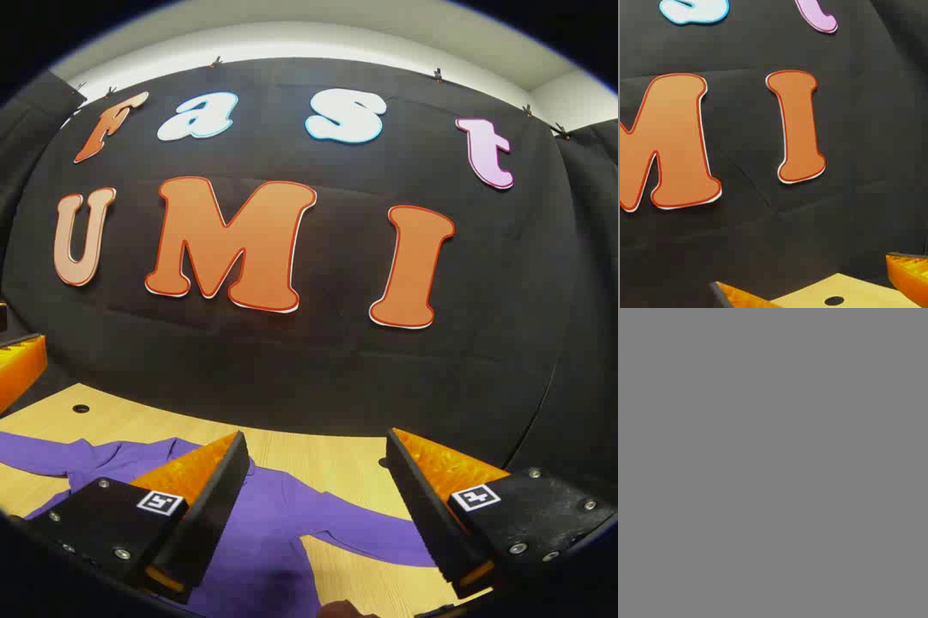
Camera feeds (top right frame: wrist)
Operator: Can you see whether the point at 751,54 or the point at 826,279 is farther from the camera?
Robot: Of the point at 751,54 and the point at 826,279, the camera is farther from the point at 826,279.
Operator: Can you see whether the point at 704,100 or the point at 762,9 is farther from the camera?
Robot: Of the point at 704,100 and the point at 762,9, the camera is farther from the point at 762,9.
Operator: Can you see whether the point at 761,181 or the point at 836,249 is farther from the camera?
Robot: Of the point at 761,181 and the point at 836,249, the camera is farther from the point at 836,249.
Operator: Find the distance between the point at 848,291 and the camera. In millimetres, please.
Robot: In camera coordinates, the point at 848,291 has a depth of 765 mm.
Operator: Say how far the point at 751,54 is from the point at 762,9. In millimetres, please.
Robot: The segment joining the point at 751,54 and the point at 762,9 has a length of 199 mm.
